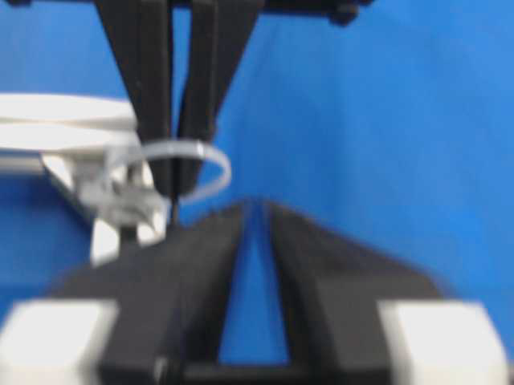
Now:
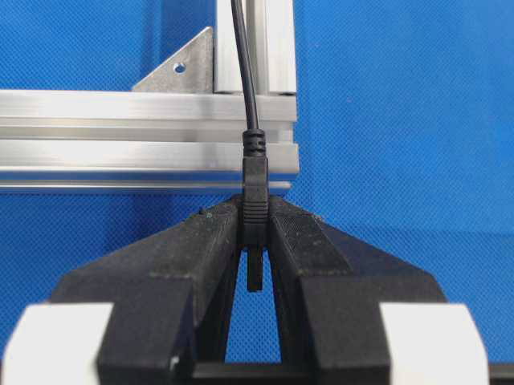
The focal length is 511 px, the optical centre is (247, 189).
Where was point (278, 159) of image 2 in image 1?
out of view
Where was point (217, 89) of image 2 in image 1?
out of view
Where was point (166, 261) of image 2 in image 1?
on the gripper
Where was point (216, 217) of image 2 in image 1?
on the gripper
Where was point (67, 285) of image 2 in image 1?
on the gripper
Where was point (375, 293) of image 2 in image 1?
on the gripper
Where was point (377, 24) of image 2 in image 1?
out of view
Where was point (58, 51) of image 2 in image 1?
out of view
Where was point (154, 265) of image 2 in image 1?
on the gripper
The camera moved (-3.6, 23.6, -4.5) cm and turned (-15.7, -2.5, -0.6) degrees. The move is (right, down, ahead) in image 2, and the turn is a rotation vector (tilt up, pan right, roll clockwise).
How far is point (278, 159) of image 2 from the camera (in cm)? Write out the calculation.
In image 1: out of view, so can't triangulate
Estimated depth ≈ 17.9 cm
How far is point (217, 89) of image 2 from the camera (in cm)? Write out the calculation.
In image 1: out of view, so can't triangulate
Estimated depth ≈ 18.7 cm
